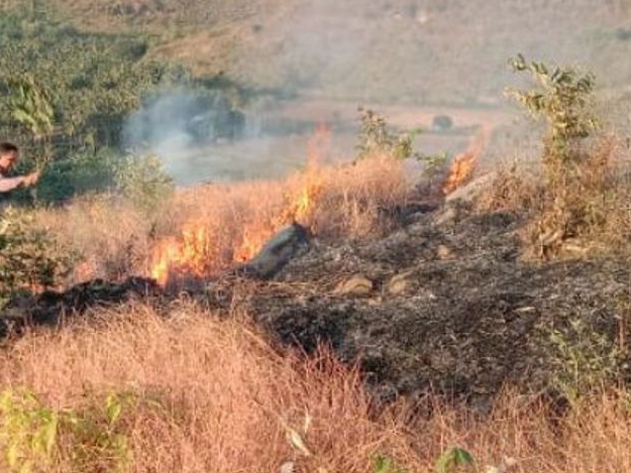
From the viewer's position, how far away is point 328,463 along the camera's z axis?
9.29ft

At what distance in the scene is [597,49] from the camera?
1625 inches

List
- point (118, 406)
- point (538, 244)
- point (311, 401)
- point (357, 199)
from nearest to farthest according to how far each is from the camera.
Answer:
point (118, 406)
point (311, 401)
point (538, 244)
point (357, 199)

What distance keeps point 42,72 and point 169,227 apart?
1946 inches

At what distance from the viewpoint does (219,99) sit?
49.5 metres

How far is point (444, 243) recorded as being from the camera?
7.19 metres

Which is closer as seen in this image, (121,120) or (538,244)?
(538,244)

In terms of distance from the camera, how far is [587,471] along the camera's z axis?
2.83 metres

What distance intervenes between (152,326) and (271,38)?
63.0 metres

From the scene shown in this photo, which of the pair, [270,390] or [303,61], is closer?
[270,390]

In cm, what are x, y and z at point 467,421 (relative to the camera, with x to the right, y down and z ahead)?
(62, 75, 352)

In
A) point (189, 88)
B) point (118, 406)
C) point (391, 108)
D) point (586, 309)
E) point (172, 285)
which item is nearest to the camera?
point (118, 406)

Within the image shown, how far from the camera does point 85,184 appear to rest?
33.6m

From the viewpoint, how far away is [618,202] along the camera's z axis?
19.9 feet

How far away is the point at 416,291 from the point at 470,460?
3028mm

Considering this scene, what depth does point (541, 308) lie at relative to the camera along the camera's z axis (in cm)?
499

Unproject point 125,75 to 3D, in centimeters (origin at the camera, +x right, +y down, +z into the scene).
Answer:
(-1203, -1021, 5551)

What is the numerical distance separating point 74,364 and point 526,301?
266 centimetres

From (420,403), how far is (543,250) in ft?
8.93

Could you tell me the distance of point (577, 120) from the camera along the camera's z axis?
21.9 ft

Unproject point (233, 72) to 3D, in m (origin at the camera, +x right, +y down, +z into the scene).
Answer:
(-5.43, -10.86, 58.22)

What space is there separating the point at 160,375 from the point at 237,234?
6.20 m
